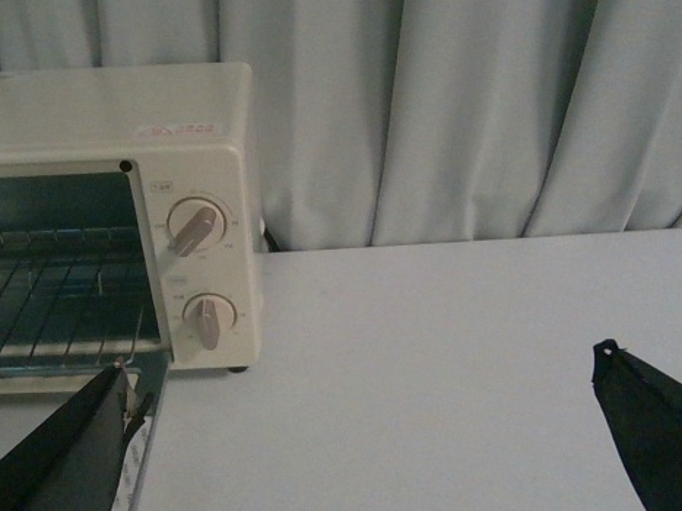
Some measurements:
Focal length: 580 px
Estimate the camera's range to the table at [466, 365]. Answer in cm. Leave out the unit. 48
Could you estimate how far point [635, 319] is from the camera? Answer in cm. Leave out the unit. 55
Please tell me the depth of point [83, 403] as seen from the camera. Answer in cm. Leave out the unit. 8
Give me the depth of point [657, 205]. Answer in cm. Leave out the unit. 66
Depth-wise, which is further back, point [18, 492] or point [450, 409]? point [450, 409]
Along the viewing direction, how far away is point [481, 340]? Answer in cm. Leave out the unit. 51
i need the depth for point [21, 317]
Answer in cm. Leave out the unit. 44
